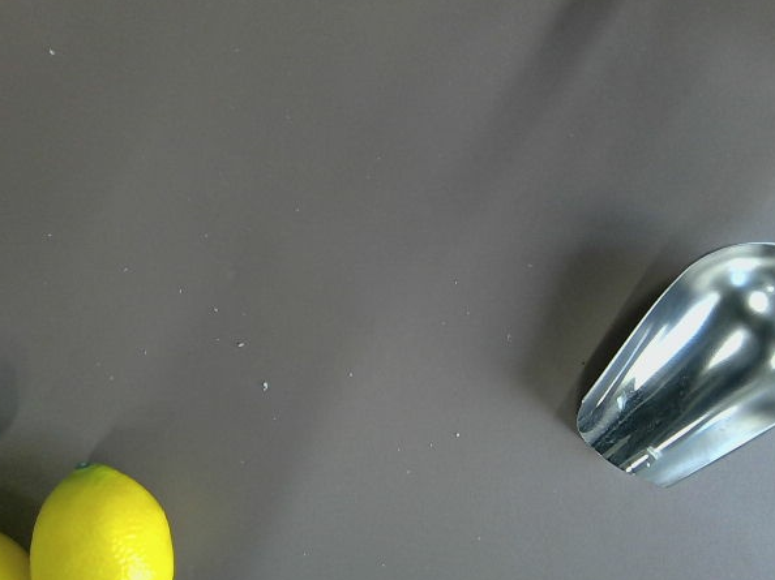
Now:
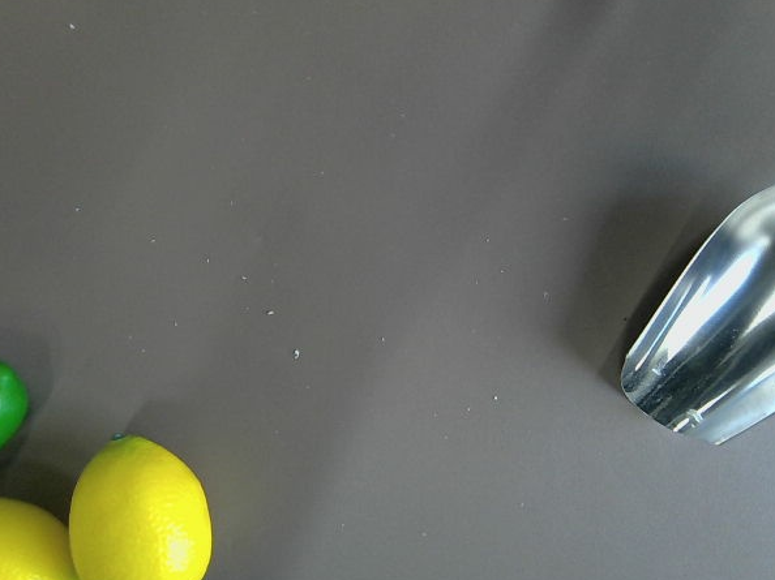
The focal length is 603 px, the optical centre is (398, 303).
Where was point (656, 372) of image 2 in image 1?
[611, 414]
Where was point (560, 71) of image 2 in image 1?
[530, 123]
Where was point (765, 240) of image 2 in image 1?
[715, 294]
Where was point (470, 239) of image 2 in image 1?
[438, 280]
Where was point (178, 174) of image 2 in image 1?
[153, 204]
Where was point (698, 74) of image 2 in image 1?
[660, 134]
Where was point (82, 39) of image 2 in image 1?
[62, 66]
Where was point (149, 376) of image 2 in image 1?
[116, 403]
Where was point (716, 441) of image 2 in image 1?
[664, 483]
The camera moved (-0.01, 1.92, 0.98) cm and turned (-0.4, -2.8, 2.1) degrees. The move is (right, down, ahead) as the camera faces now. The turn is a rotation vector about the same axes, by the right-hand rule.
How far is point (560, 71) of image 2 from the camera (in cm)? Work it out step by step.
Same point in image 1: (530, 123)
Lens distortion: small
Without the rotation = (530, 123) rotated by (0.4, 2.8, -2.1) degrees = (555, 111)
Disparity in y = 111 − 71 = 40 px
Pixels from centre = 111 − 303 = -192 px
Depth = (focal length × move down − pixels from centre × move ahead) / disparity = (603 × 1.92 − (-192) × 0.98) / 40 = (1157.76 − (-188.16)) / 40 = 1345.92 / 40 = 33.6 cm
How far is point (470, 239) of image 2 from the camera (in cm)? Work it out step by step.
Same point in image 1: (438, 280)
Lens distortion: small
Without the rotation = (438, 280) rotated by (0.4, 2.8, -2.1) degrees = (467, 274)
Disparity in y = 274 − 239 = 35 px
Pixels from centre = 274 − 303 = -29 px
Depth = (focal length × move down − pixels from centre × move ahead) / disparity = (603 × 1.92 − (-29) × 0.98) / 35 = (1157.76 − (-28.42)) / 35 = 1186.18 / 35 = 33.9 cm
